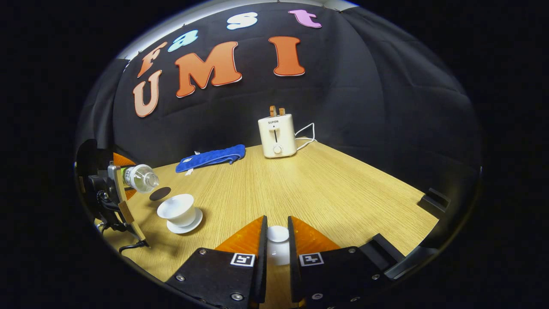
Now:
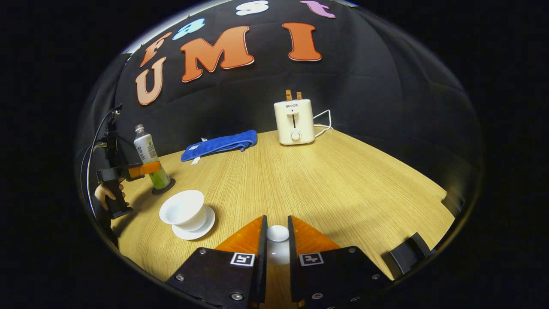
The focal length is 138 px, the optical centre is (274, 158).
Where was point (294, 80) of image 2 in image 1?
[279, 95]
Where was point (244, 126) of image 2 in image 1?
[232, 141]
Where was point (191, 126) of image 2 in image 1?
[185, 140]
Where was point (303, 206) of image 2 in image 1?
[276, 210]
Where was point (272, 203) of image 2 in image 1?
[251, 207]
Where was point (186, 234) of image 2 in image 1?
[177, 229]
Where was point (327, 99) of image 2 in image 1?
[312, 112]
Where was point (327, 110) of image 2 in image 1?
[312, 123]
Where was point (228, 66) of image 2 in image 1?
[218, 83]
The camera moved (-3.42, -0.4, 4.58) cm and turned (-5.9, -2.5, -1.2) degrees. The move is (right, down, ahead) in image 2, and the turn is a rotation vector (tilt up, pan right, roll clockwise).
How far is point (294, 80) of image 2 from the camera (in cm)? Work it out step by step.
Same point in image 1: (279, 95)
Lens distortion: too large to triangulate
Estimated depth ≈ 54.7 cm
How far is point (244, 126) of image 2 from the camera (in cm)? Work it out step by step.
Same point in image 1: (232, 141)
Lens distortion: too large to triangulate
Estimated depth ≈ 65.9 cm
